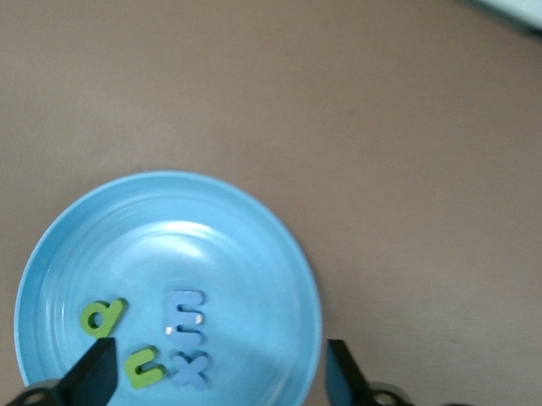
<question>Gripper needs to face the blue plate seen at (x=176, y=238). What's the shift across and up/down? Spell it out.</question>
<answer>Thirty-seven millimetres to the left and forty-three millimetres up.</answer>
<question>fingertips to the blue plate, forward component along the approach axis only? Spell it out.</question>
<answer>Ninety-five millimetres.</answer>
